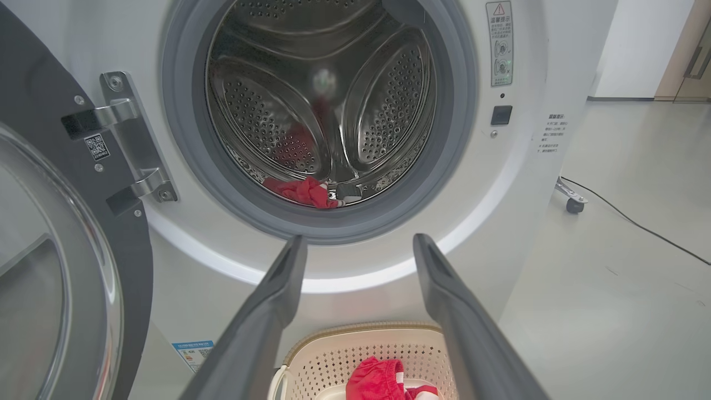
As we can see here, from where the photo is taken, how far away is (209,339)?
0.422 m

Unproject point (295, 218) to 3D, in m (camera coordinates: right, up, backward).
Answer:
(-0.081, -0.003, -0.364)

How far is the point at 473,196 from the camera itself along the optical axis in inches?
14.07

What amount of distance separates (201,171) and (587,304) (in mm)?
857

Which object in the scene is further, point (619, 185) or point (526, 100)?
point (619, 185)

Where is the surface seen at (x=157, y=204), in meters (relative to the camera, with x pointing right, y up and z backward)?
(-0.232, 0.014, -0.309)

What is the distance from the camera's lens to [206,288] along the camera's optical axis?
1.191ft

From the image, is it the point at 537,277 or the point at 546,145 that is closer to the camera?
the point at 546,145

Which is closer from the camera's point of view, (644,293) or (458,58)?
(458,58)

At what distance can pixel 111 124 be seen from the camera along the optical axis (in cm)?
23.0

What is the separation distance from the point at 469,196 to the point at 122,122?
39.9 cm

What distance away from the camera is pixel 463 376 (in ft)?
0.200

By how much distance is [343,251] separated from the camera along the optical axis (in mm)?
383

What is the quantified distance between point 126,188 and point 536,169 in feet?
1.469

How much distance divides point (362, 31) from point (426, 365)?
622 mm

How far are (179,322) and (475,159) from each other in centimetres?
47.0

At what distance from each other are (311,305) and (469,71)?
1.188 ft

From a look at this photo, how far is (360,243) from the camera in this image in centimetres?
37.8

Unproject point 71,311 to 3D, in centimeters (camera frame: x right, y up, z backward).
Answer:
(-20.3, -6.8, -18.3)

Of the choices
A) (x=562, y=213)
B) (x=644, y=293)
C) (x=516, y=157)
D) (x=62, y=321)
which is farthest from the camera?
(x=562, y=213)

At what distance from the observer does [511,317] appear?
2.021 feet

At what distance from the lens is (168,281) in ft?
1.143

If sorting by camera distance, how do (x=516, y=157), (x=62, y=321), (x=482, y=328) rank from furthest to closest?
(x=516, y=157)
(x=62, y=321)
(x=482, y=328)
